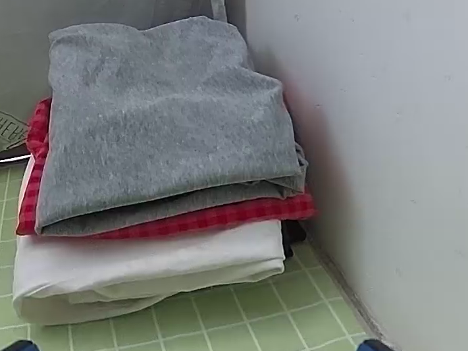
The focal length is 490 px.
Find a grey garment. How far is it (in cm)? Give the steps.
Position in the image: (164, 123)
Edges: (49, 132), (288, 116)
Size in pixels = sqrt((288 - 49)**2 + (132 - 116)**2) = 240 px
Physical size ~ 20.1 cm
Depth = focal length * physical size / size in pixels = 490 * 20.1 / 240 = 41.0 cm
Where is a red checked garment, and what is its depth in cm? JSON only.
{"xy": [299, 207], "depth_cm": 41.5}
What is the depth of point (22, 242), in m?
0.407
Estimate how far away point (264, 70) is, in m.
0.553
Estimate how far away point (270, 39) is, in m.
0.516
